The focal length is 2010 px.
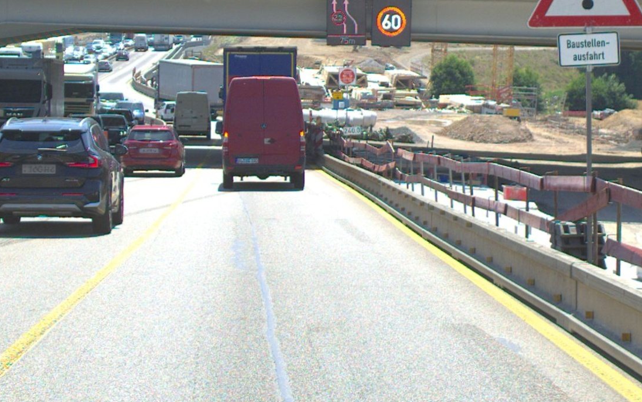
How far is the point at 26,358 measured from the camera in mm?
13076

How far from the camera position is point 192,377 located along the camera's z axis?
12229 millimetres

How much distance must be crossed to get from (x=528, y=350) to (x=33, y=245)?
12.1 metres

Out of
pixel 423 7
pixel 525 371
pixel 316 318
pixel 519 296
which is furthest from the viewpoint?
pixel 423 7

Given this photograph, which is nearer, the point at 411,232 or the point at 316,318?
the point at 316,318

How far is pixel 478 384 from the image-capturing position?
1192 cm

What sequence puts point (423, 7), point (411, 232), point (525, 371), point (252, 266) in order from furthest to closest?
1. point (423, 7)
2. point (411, 232)
3. point (252, 266)
4. point (525, 371)

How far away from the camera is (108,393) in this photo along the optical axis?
11.5 meters

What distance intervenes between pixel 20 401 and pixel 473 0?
2315 inches

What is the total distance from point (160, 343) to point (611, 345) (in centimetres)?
314

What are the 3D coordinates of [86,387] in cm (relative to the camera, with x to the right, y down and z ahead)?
(-138, 108, 1180)

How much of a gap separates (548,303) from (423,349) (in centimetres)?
338

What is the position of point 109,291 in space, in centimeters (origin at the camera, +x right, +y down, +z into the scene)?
(-195, 83, 1843)

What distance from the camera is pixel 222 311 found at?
1667 cm

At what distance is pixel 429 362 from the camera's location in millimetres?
13162

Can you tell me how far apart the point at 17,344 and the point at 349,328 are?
2653 mm

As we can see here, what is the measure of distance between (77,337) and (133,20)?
57704 mm

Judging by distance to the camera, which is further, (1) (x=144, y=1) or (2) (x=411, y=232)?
(1) (x=144, y=1)

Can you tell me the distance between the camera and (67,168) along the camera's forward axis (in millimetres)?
26823

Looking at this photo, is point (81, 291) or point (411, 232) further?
point (411, 232)

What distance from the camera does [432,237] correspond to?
91.2 feet

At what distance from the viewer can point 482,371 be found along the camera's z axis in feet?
41.8

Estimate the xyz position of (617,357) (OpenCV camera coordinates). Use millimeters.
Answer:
(1996, 1043, 13581)
